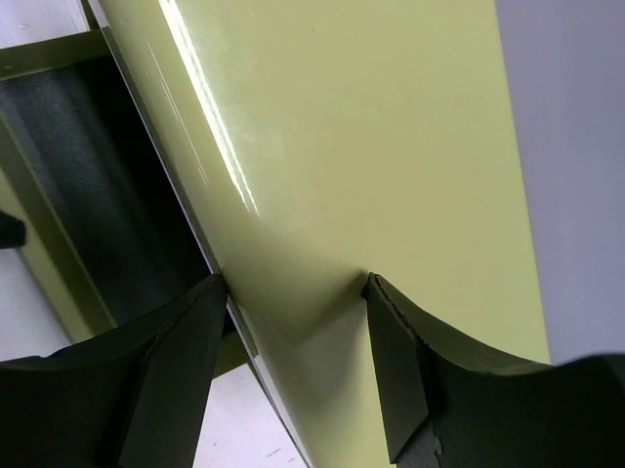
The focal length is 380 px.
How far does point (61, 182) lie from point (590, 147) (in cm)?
44.3

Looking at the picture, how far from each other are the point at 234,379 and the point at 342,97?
30.2cm

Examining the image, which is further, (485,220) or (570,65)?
(570,65)

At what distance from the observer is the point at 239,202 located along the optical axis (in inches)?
4.88

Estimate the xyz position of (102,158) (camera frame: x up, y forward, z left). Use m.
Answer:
(0.060, 0.278, 0.154)

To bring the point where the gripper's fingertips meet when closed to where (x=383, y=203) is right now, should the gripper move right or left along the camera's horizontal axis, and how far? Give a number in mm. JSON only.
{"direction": "right", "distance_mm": 33}

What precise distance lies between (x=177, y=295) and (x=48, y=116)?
0.16m

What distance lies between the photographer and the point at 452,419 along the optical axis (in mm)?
62

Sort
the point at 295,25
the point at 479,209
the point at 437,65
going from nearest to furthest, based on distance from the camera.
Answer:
the point at 295,25 < the point at 437,65 < the point at 479,209

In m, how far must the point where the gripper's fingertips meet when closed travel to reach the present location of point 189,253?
0.18

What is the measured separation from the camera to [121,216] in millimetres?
287

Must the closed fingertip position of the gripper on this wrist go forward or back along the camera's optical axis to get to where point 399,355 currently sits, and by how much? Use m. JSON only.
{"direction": "back", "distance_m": 0.055}

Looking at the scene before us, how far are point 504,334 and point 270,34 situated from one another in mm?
171

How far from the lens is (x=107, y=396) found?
0.204 feet

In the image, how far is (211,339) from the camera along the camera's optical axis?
0.12 meters

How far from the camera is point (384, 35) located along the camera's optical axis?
0.437 ft

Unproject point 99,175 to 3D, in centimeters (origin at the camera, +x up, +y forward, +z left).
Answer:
(4.7, 27.9, 15.7)

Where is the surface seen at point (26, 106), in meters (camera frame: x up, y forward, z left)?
(0.091, 0.257, 0.194)

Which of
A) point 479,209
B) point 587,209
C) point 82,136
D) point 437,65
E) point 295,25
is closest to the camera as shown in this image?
point 295,25

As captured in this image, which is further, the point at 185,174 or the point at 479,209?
the point at 479,209

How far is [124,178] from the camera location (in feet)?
0.93

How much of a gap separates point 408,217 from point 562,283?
1.260ft

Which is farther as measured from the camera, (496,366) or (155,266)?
(155,266)

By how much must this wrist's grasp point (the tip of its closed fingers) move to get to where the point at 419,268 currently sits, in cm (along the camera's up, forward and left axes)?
(0.5, 0.9, -5.1)

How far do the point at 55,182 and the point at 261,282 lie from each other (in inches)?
8.74

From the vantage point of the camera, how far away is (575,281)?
1.382ft

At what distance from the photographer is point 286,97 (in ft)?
0.41
